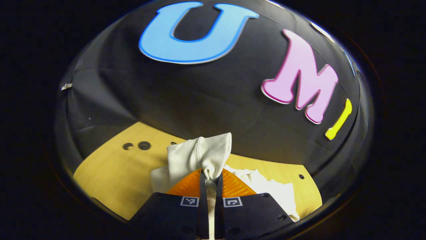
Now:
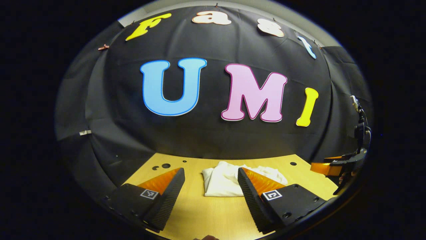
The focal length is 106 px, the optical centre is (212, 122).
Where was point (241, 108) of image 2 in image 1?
[292, 88]
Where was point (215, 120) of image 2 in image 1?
[248, 92]
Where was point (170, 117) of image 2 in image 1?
[172, 69]
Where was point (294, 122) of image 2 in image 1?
[324, 131]
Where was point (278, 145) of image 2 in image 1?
[299, 151]
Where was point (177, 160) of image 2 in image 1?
[163, 139]
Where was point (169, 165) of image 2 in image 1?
[149, 145]
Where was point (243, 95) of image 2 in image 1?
[299, 70]
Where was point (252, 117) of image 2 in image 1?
[299, 106]
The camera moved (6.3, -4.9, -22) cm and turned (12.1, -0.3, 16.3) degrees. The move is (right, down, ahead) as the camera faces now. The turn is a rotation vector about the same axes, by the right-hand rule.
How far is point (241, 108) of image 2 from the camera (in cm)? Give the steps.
Same point in image 1: (292, 88)
Lens distortion: too large to triangulate
Depth by eye ~ 47.8 cm
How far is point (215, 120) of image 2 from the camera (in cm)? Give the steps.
Same point in image 1: (248, 92)
Lens distortion: too large to triangulate
Depth by eye ~ 50.5 cm
